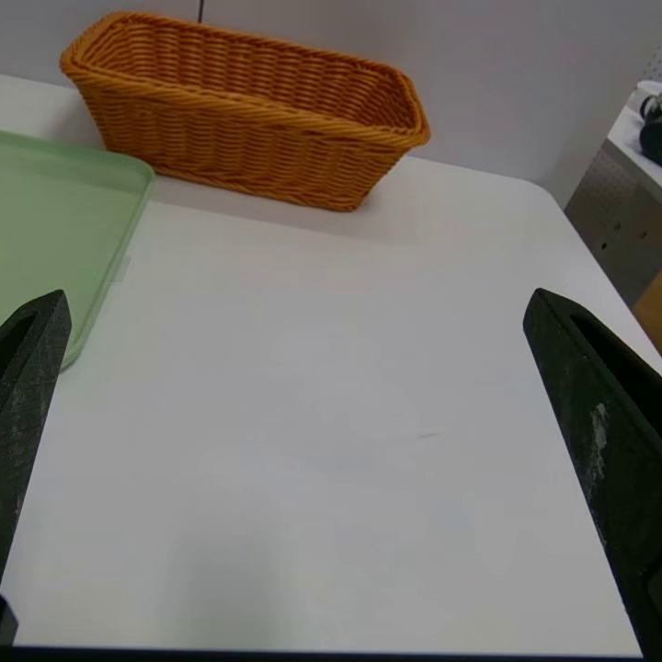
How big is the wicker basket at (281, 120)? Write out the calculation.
True span ≈ 25.8 cm
Edges: (67, 75), (410, 148)
Apparent span = √((410 - 67)² + (148 - 75)²) = 351 px
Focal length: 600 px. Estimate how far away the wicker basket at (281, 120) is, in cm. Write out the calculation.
Distance = focal length × true span / apparent span = 600 × 25.8 / 351 = 44.1 cm
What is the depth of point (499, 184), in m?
0.623
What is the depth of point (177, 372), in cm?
33.7
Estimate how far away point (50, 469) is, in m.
0.275
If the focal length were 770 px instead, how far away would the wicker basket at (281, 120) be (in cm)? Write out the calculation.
Distance = focal length × true span / apparent span = 770 × 25.8 / 351 = 56.6 cm
